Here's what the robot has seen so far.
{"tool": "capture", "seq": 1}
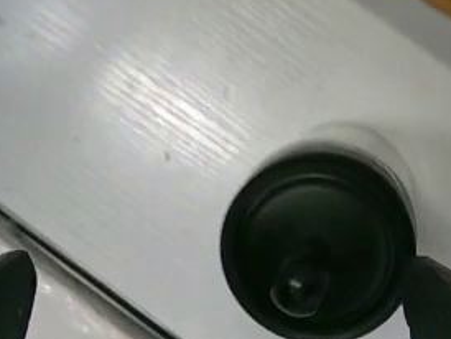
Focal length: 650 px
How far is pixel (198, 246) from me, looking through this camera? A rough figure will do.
approximately 325 mm
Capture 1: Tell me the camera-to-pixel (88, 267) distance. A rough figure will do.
approximately 343 mm
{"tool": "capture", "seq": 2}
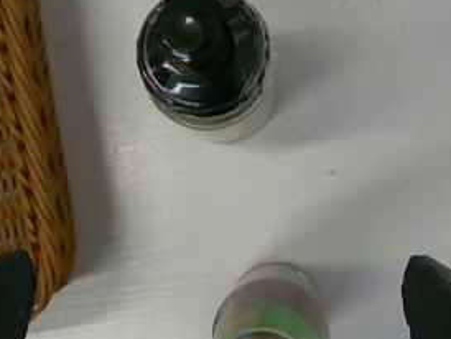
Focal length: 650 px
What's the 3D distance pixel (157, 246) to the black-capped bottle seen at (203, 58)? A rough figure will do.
approximately 159 mm
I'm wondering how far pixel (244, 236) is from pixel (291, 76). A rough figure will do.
approximately 97 mm
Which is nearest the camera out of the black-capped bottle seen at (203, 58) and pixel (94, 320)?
the black-capped bottle seen at (203, 58)
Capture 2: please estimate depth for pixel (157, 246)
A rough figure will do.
approximately 384 mm
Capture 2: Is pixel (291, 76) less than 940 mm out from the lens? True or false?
true
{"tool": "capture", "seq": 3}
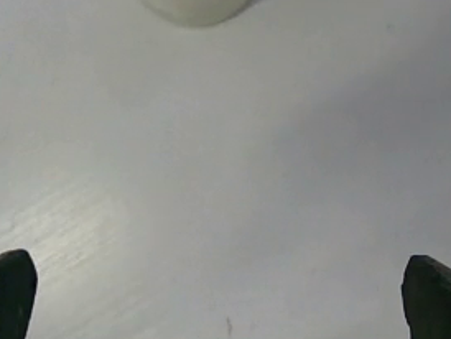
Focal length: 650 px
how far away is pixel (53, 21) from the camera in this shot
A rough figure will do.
approximately 307 mm
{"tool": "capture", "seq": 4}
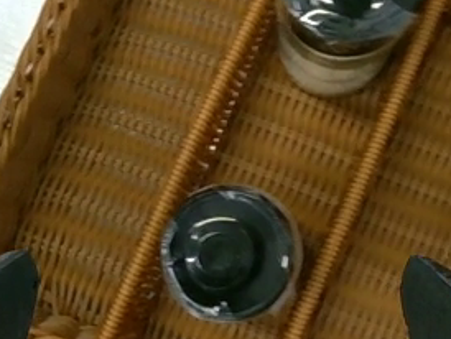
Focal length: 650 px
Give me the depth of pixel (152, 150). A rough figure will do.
approximately 388 mm
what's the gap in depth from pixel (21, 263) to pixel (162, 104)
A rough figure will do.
approximately 247 mm
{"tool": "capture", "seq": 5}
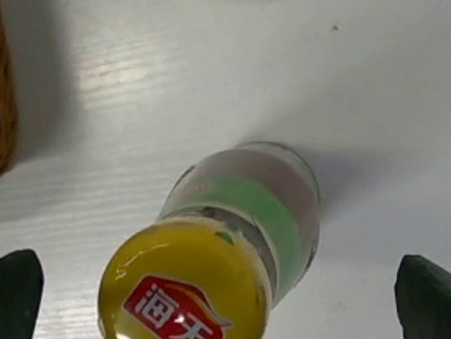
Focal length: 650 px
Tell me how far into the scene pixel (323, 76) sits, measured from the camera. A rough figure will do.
approximately 297 mm
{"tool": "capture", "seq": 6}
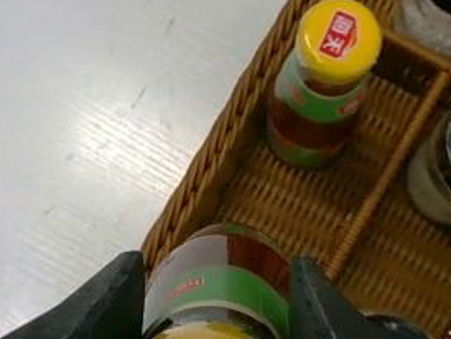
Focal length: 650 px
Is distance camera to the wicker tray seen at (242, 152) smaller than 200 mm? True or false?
false
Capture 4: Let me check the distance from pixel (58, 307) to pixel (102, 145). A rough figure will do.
approximately 99 mm
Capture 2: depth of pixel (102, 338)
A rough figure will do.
approximately 385 mm
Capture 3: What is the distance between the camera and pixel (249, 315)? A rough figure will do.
approximately 307 mm
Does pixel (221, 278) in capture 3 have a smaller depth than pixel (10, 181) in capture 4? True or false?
true
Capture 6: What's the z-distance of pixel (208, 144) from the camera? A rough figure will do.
approximately 388 mm
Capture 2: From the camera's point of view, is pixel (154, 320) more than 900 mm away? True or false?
false
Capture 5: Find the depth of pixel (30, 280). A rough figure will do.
approximately 145 mm
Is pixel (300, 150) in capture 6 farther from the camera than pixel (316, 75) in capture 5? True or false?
true
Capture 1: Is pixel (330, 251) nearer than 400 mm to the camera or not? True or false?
true
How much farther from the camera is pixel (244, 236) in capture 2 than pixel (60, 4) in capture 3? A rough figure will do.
72 mm
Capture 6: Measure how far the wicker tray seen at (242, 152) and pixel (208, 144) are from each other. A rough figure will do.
approximately 49 mm
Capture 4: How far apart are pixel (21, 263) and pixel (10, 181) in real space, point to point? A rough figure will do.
approximately 226 mm
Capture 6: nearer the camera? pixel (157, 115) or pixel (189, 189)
pixel (189, 189)
